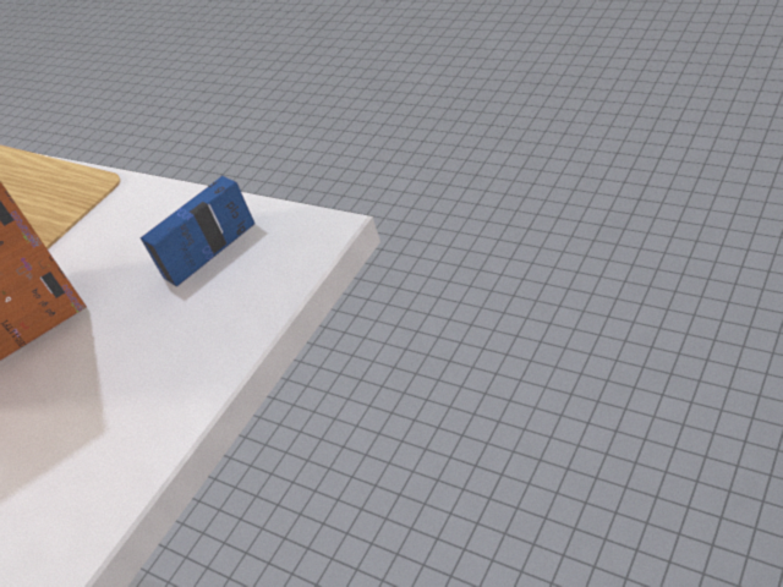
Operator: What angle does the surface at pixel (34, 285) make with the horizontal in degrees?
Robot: 90
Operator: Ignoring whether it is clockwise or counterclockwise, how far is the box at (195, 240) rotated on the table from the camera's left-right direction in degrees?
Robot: 47
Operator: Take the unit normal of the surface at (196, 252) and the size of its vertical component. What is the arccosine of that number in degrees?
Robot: 90
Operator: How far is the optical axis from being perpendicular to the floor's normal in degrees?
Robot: 43
